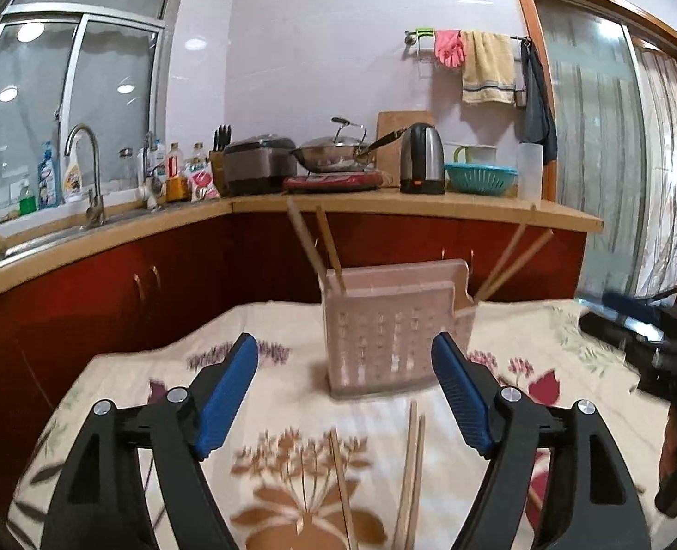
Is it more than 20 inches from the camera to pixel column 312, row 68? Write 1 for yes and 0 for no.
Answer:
1
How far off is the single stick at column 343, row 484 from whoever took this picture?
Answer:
8.3 inches
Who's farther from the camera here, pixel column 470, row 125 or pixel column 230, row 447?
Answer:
pixel column 470, row 125
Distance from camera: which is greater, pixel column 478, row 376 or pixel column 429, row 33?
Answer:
pixel column 429, row 33
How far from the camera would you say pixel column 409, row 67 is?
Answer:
40.0 inches
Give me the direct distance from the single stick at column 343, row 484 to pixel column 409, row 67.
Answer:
56.0 inches
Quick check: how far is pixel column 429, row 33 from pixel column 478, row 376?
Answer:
53.9 inches
